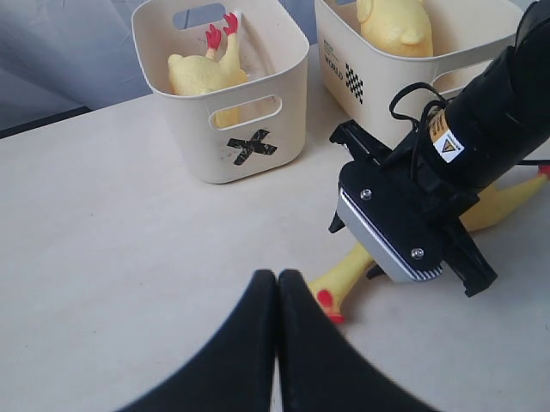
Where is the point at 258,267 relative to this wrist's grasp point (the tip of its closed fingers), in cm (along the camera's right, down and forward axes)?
(-1.8, 5.3, 32.4)

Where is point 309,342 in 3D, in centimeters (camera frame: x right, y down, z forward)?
(0.7, 2.9, 8.0)

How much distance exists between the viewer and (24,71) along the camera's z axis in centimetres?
82.9

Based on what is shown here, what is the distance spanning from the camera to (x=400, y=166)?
29.3 centimetres

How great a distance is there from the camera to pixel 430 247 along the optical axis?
0.26 m

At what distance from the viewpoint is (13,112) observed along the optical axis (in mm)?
917

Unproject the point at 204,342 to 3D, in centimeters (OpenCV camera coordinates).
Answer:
(-6.4, 14.5, 39.6)

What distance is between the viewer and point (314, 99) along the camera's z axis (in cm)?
62.1

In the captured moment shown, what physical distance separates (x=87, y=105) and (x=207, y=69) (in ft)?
1.69

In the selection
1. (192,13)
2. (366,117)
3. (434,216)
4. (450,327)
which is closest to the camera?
(434,216)

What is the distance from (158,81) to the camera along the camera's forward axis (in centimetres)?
47.5

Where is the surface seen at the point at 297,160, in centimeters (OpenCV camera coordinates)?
(3.1, -3.4, 54.3)

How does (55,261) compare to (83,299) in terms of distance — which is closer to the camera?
(83,299)

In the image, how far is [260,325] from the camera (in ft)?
0.28

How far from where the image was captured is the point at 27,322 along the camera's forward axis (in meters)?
0.43

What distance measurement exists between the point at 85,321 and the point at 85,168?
225 mm

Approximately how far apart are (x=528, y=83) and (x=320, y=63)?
42.5 cm

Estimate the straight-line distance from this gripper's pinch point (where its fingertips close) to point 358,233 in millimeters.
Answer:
172

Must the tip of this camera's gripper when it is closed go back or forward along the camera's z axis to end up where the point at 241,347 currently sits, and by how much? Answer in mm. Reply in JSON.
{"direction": "back", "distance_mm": 42}

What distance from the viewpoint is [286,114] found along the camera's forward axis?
18.40 inches

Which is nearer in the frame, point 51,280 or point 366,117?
point 51,280

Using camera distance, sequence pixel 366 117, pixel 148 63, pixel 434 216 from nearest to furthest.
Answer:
pixel 434 216 → pixel 148 63 → pixel 366 117

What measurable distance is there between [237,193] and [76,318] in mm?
215

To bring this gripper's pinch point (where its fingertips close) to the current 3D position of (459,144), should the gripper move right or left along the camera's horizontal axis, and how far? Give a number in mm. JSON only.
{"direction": "right", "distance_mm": 113}

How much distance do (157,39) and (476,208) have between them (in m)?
0.44

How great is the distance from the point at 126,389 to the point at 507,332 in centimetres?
33.8

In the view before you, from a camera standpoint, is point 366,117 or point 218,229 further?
point 366,117
